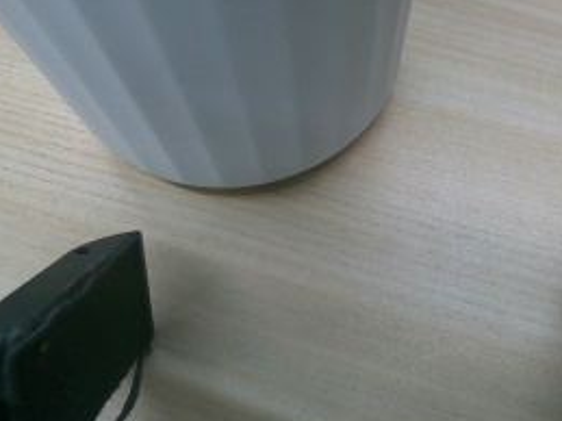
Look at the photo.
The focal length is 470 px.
- closer one? the surface at (x=491, y=79) / the surface at (x=53, y=57)
= surface at (x=53, y=57)
- closer one? the surface at (x=480, y=335) / the surface at (x=137, y=211)
= surface at (x=480, y=335)
- What distance separates the surface at (x=137, y=211) from the surface at (x=480, y=335) (centimetres)? Just the number.
= 8.0
- Determine whether the surface at (x=307, y=107) is located at a distance greater than 20 cm from the camera. True or false?
= False
- Say how far the surface at (x=307, y=107) is from the surface at (x=554, y=241). (Unit: centimetres) Just the number.
= 6.2
- Find the depth of the surface at (x=554, y=241). (Unit: centimetres) Just the number.
= 9.8
